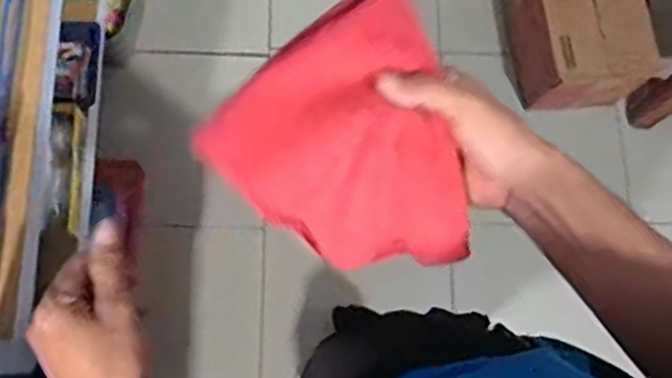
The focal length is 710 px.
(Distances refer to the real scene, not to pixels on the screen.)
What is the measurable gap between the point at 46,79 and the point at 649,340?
0.68 m

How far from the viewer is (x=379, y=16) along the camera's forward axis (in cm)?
47.1

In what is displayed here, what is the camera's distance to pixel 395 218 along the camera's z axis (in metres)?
0.52

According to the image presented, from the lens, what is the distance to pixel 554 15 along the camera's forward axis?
1.41 m

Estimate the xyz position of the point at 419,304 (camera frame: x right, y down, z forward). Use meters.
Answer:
(0.166, 0.232, 1.496)

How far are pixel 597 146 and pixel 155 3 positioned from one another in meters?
1.03

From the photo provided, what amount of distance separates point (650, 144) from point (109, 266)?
4.645 feet

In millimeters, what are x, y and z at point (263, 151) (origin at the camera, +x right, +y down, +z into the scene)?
(-51, -26, 477)

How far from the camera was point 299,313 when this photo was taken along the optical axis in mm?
1456

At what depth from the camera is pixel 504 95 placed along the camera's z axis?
160.4 cm

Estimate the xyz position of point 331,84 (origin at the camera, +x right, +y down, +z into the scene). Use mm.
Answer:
(-4, -71, 472)

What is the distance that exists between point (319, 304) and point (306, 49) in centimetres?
104.9

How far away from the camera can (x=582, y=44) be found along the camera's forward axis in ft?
4.54

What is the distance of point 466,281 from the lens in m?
1.50

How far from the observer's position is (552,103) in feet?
4.91

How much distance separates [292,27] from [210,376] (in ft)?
2.66

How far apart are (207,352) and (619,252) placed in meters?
1.05

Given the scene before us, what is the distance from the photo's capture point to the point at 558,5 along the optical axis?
1410 mm
